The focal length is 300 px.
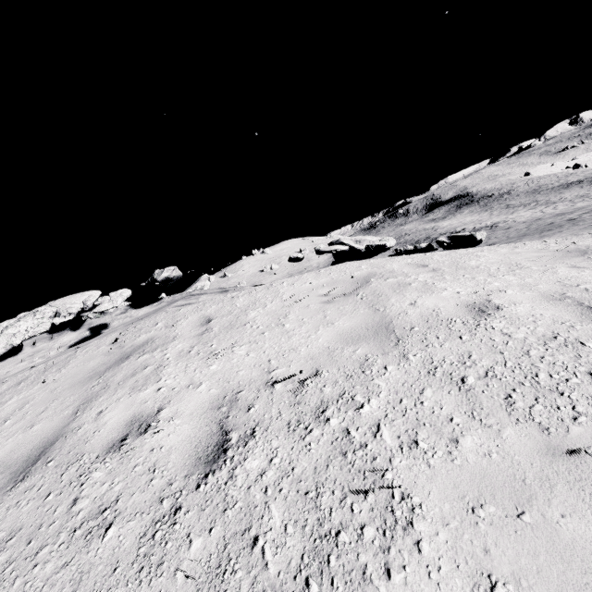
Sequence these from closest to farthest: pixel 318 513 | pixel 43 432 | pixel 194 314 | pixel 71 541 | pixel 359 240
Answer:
pixel 318 513 < pixel 71 541 < pixel 43 432 < pixel 194 314 < pixel 359 240

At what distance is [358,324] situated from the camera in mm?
3924

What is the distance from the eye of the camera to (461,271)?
509 centimetres

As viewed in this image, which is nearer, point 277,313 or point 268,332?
point 268,332

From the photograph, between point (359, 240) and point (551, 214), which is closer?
point (359, 240)

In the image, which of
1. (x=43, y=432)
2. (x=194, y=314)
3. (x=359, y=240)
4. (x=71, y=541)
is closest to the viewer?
(x=71, y=541)

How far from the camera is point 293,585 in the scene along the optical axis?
1.59 meters

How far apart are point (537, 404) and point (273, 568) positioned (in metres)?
2.03

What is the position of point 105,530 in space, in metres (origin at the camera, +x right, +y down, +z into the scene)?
(-1.42, 1.75, 2.21)

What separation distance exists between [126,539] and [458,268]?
5646 mm

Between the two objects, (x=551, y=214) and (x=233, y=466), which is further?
(x=551, y=214)

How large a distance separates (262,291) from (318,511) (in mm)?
4479

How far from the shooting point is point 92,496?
251 cm

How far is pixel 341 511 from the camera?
6.09ft

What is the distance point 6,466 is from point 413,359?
452 centimetres

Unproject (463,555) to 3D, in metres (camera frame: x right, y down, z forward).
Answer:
(0.84, 1.30, 1.48)

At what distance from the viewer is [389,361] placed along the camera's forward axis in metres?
3.03

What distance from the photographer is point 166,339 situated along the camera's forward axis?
16.3 ft

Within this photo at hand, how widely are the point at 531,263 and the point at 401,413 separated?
4.61m

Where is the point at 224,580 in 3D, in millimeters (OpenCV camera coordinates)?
(-418, 1657, 1725)

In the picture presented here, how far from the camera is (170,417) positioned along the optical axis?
3189mm

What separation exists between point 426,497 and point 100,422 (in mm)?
3449

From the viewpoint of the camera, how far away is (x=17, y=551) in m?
2.24
